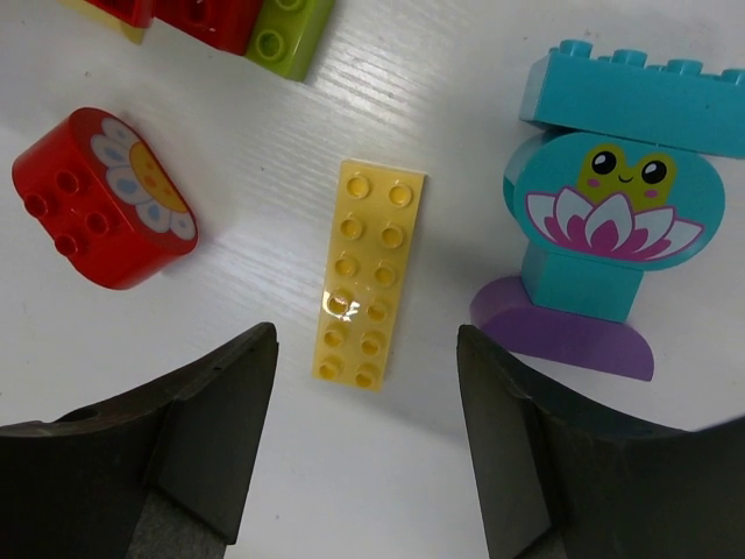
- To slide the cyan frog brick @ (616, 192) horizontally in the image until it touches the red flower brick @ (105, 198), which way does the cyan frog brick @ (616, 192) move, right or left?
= left
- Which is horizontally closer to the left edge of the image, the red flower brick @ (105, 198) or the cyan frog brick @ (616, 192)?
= the red flower brick
